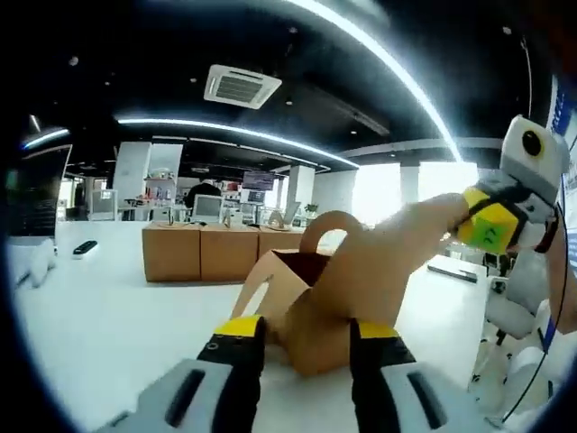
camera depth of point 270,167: 5.867 meters.
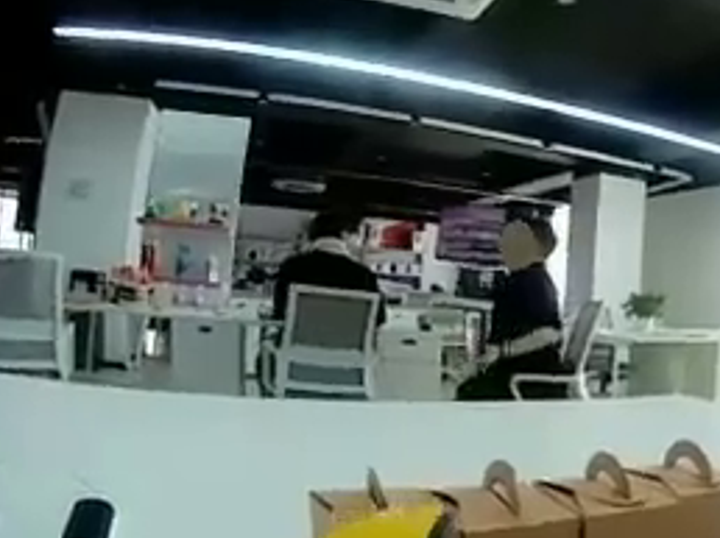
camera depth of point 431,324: 3.534 meters.
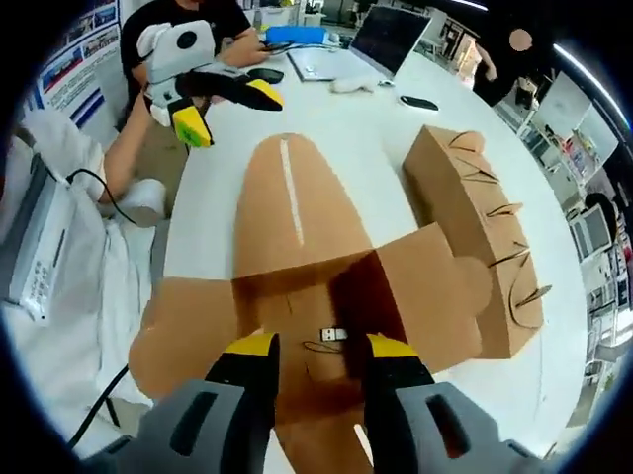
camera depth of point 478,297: 0.108 meters.
